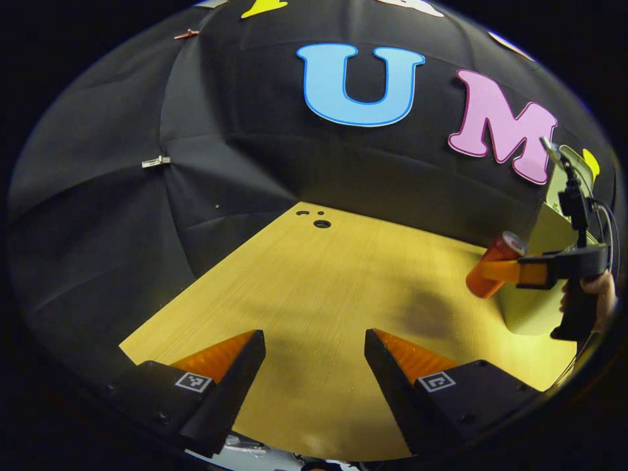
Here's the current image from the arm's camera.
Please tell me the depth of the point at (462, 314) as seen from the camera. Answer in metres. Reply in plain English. Close to 0.344 m.
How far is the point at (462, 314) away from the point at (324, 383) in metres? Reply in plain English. Looks like 0.337 m.
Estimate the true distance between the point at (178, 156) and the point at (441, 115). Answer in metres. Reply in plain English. That's roughly 0.798 m.
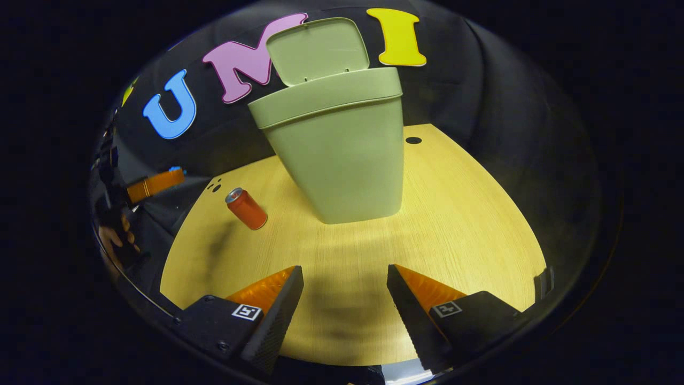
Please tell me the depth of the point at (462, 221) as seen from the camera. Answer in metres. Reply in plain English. Close to 0.269 m.
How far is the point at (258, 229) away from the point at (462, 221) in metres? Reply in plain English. Looks like 0.458 m.
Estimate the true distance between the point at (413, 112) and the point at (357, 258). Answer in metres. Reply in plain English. That's roughly 0.573 m.
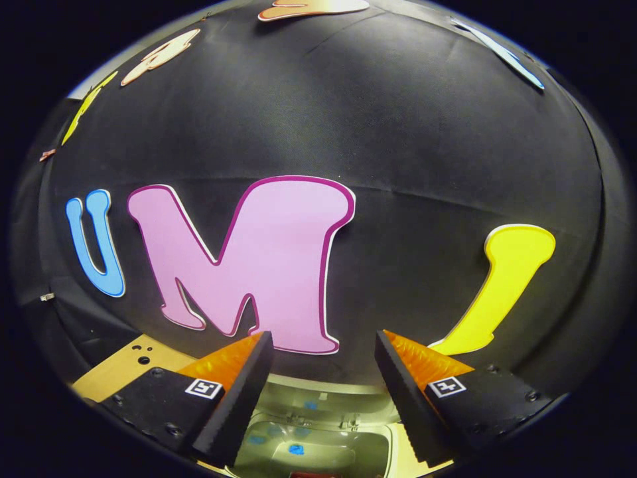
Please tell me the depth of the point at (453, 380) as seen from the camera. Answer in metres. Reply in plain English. Close to 0.057 m.
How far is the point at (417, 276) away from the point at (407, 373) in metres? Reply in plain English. Looks like 0.173 m.
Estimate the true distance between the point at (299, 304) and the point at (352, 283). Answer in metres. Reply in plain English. That's roughly 0.076 m.
